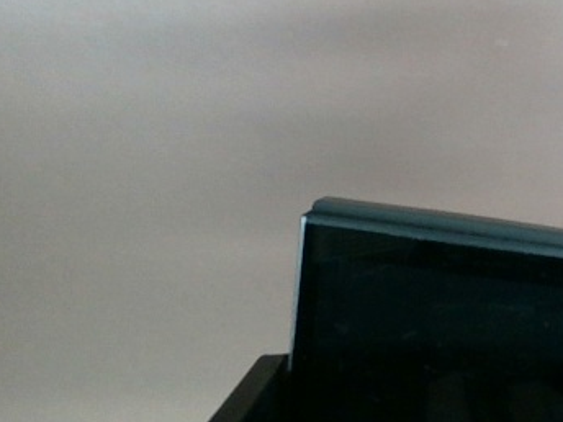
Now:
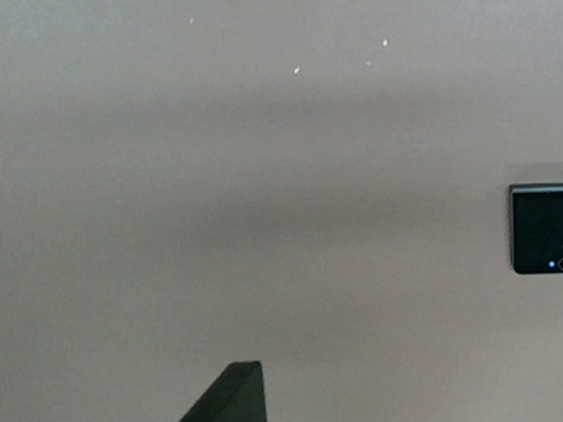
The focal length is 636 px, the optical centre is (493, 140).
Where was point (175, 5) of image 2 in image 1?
[486, 29]
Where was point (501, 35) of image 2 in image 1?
out of view
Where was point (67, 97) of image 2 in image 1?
[348, 145]
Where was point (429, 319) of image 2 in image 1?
out of view
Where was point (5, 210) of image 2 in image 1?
[274, 275]
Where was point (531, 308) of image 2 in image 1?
out of view
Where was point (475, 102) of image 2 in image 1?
out of view
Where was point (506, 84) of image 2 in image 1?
out of view
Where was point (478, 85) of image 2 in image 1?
out of view
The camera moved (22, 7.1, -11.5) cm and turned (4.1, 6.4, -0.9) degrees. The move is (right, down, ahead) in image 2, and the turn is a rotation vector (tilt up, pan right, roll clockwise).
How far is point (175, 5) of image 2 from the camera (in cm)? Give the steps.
Same point in image 1: (486, 29)
Lens distortion: small
Corrected for the turn = (486, 29) rotated by (-4.1, -6.4, 0.9) degrees = (416, 74)
Disparity in x = 416 − 175 = 241 px
Pixels from centre = 416 − 493 = -77 px
Depth = (focal length × move right − pixels from centre × move ahead) / disparity = (636 × 22 − (-77) × (-11.5)) / 241 = (13992 − 885.5) / 241 = 13106.5 / 241 = 54.4 cm
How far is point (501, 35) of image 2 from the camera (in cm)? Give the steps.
Same point in image 1: out of view, so can't triangulate
Depth by eye ≈ 54.8 cm
